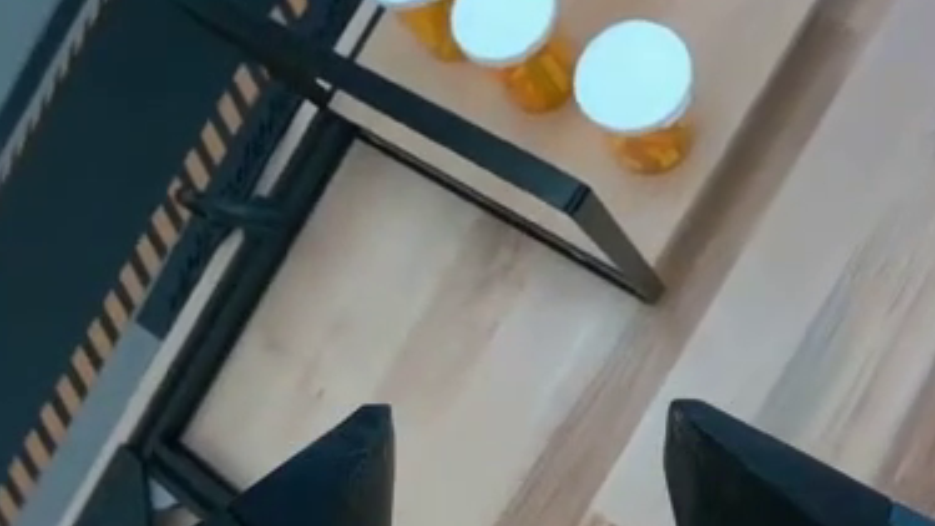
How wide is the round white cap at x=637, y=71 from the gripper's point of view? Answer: 4.4 centimetres
